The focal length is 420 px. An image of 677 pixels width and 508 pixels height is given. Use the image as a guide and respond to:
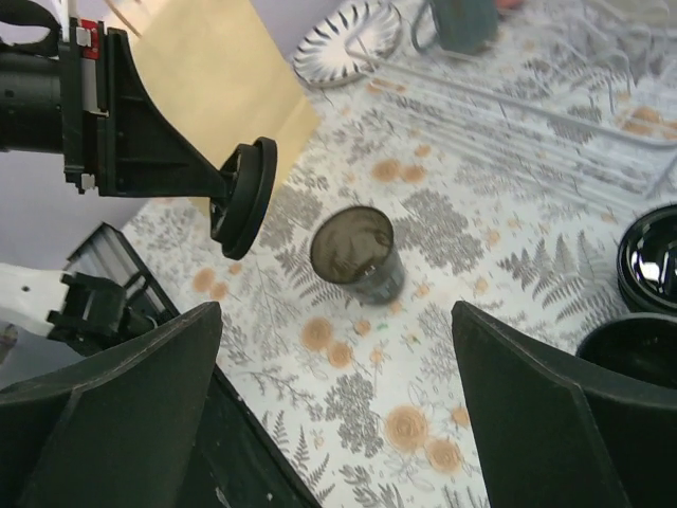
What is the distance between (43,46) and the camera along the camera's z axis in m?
0.24

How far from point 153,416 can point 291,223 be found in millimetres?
499

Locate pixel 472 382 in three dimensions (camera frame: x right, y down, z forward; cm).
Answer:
(4.0, 3.8, 12.6)

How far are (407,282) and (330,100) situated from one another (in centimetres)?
37.2

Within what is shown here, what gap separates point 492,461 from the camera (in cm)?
11.0

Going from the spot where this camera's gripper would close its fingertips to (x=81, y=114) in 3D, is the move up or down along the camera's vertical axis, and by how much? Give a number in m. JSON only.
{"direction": "up", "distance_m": 0.102}

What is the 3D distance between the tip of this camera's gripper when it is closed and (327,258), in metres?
0.28

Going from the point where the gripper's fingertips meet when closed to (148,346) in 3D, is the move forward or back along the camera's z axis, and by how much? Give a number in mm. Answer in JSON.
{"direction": "back", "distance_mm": 50}

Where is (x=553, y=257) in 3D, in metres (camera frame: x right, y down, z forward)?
(0.217, -0.001, 0.417)

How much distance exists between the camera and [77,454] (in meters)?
0.07

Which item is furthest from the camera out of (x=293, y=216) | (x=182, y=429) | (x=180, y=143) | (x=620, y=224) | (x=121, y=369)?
(x=293, y=216)

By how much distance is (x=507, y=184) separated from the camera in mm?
478

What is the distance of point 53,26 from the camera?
23.9cm

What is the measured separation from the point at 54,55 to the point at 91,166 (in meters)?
0.07

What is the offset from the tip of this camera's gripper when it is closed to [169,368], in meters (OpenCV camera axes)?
(-0.042, 0.009, -0.044)

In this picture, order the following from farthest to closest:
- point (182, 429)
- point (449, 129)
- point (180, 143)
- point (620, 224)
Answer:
1. point (449, 129)
2. point (620, 224)
3. point (180, 143)
4. point (182, 429)

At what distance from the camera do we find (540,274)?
1.359ft

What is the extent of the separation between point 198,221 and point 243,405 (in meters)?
0.32

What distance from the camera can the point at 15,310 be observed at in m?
0.43

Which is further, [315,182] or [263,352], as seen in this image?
[315,182]

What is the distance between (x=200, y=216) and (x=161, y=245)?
0.08m

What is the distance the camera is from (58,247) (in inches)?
29.38

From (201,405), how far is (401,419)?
31.1 cm

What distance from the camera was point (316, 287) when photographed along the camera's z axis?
51.7 centimetres

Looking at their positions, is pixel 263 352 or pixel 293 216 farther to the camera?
pixel 293 216

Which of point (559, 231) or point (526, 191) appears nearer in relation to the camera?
point (559, 231)

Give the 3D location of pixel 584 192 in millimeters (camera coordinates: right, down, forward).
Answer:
(260, -70, 436)
